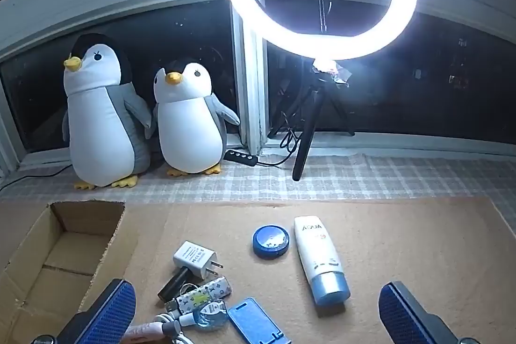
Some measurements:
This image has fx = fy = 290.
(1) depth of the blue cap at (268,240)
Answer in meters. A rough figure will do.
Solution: 0.38 m
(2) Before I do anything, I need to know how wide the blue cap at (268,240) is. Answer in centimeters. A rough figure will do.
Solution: 5 cm
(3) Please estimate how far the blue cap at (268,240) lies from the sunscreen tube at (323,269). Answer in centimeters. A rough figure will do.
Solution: 9 cm
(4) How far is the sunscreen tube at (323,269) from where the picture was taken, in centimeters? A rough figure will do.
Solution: 32 cm
